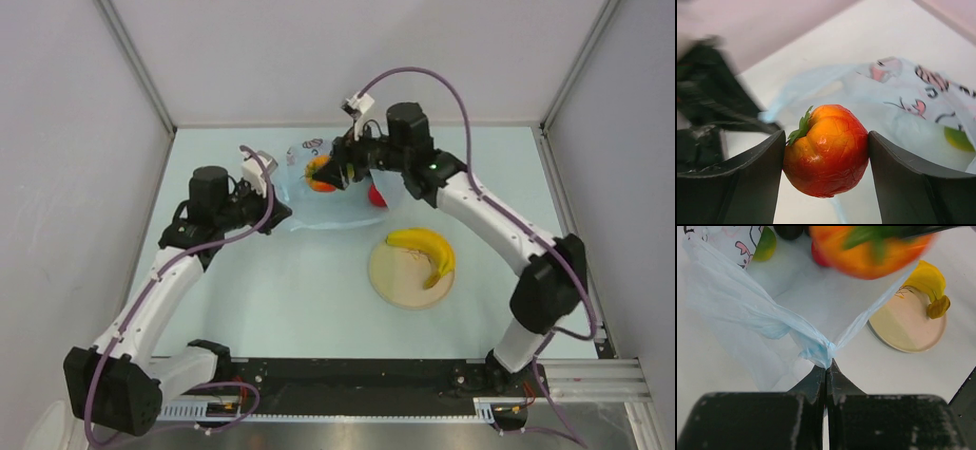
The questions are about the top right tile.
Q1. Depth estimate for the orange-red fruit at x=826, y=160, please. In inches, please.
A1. 4.8in

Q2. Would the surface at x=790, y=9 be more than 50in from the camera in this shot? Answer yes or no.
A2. no

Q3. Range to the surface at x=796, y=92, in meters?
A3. 0.551m

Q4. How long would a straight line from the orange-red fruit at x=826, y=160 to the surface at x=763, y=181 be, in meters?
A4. 0.043m

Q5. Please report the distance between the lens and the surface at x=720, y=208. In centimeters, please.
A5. 6.2cm

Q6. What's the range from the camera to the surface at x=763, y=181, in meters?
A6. 0.094m

